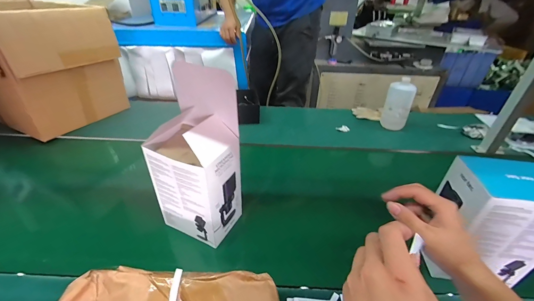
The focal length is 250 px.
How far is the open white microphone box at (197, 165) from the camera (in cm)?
51.6
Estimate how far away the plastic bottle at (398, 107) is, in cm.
99.1
